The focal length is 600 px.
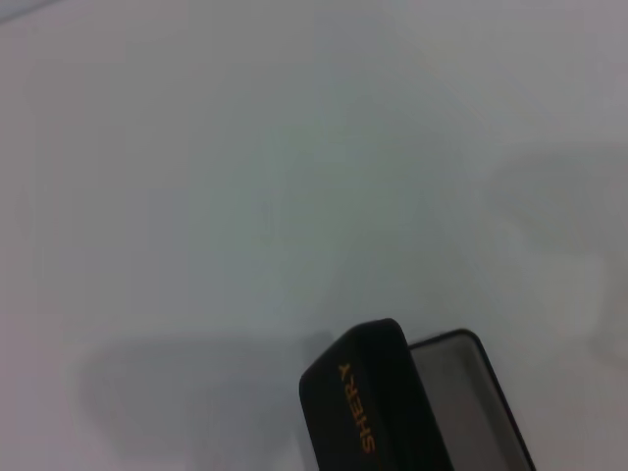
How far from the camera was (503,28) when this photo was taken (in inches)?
13.70

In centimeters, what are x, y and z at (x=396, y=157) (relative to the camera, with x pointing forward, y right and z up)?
(31.8, 4.8, 4.3)

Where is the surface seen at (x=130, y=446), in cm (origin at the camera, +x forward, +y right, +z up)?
(26.9, -7.9, -9.3)

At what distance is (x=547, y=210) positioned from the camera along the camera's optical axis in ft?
0.977

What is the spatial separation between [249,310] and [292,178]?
76 mm

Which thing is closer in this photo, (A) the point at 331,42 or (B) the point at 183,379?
(B) the point at 183,379

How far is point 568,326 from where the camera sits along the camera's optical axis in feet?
0.898

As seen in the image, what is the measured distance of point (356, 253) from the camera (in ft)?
0.973

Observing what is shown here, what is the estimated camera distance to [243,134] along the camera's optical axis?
1.086 feet

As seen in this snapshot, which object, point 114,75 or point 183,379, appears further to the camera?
point 114,75

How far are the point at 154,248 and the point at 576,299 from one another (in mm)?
206

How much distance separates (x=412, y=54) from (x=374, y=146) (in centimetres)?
6.6

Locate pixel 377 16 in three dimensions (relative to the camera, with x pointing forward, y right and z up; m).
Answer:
(0.358, 0.042, 0.133)

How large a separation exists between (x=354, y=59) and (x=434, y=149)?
0.075 m

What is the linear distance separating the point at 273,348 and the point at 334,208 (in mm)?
79

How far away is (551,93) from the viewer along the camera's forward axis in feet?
1.069

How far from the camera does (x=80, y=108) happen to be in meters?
0.348

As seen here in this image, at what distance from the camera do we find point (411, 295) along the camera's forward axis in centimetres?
28.6

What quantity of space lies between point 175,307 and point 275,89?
13.7 cm

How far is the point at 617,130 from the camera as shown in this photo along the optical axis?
31.3 cm
